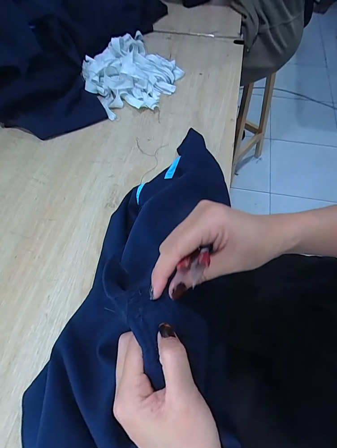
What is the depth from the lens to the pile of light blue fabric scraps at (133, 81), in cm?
57.6
